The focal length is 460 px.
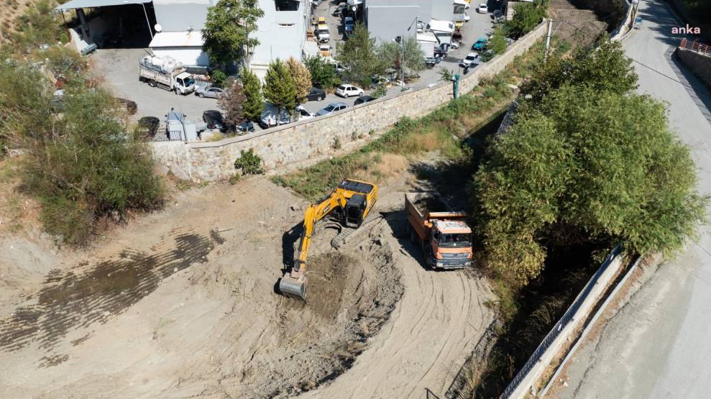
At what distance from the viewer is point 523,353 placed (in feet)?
50.2

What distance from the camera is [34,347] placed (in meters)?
16.6

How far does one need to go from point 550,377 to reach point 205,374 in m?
11.2

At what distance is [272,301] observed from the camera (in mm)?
18901

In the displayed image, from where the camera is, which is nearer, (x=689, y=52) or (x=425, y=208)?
(x=425, y=208)

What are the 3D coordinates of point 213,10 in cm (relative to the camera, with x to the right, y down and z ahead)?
(-1069, -1422, 3461)

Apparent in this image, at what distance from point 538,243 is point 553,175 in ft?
10.3

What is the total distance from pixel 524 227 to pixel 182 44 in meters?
30.8

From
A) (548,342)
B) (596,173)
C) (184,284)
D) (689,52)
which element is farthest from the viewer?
(689,52)

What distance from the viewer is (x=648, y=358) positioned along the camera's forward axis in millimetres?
14001

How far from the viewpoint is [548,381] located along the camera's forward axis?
13.3 metres

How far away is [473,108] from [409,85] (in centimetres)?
651

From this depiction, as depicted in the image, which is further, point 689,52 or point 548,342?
point 689,52

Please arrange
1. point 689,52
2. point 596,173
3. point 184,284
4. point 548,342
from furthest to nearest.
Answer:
point 689,52, point 184,284, point 596,173, point 548,342

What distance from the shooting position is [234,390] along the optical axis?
15.2 meters

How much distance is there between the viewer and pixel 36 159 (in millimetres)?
21082

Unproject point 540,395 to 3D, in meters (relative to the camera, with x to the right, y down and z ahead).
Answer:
(5.23, 5.55, 12.98)

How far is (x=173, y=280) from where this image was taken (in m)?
19.9

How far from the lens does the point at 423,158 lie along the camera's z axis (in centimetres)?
2982

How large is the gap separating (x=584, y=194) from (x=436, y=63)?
102ft

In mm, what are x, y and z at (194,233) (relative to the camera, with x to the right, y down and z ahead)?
(-7894, 1652, 22655)

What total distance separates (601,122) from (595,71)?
6145 millimetres

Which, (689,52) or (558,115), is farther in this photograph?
(689,52)
